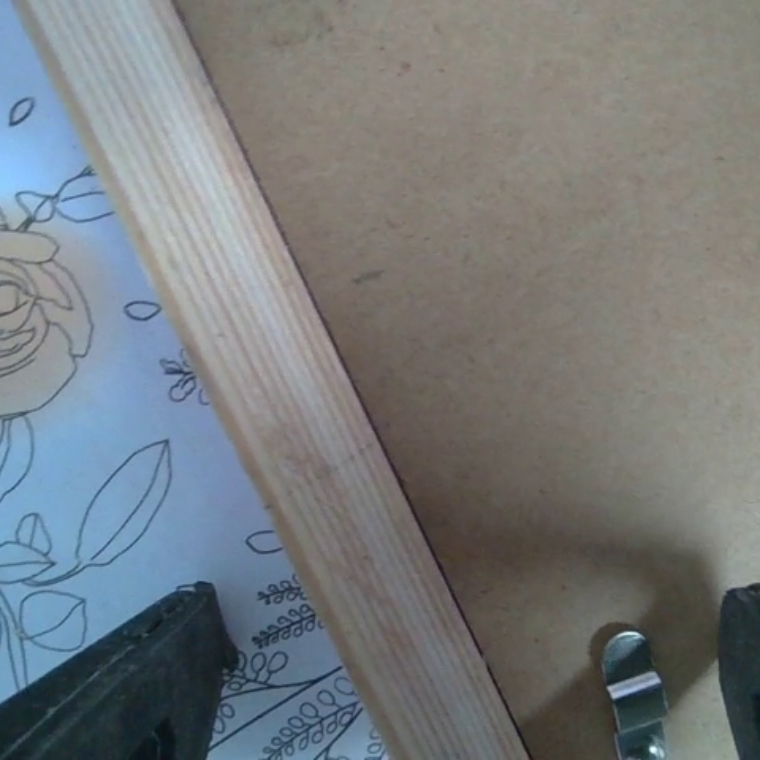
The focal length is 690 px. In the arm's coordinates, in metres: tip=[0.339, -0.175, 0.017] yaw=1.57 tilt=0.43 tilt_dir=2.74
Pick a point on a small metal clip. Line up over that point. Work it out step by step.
Small metal clip: pixel (630, 697)
Going straight down, the gripper lands at: (468, 625)
Offset right in the image: about 0.024 m
Offset up in the image: about -0.012 m
Image right, in the arm's axes = (cos(yaw), sin(yaw)) = (cos(1.57), sin(1.57)) = (0.001, 1.000)
Image up, in the arm's axes = (-sin(yaw), cos(yaw)) = (-1.000, 0.001)
Move = offset right * image right + offset up * image up = 0.024 * (0.001, 1.000) + (-0.012) * (-1.000, 0.001) = (0.012, 0.024) m
Goal = tip + move = (0.339, -0.175) + (0.012, 0.024) = (0.351, -0.151) m
Distance to move = sqrt(0.012^2 + 0.024^2) = 0.027 m
Lined up before the move (within 0.02 m)? 0.027 >= 0.02, so no
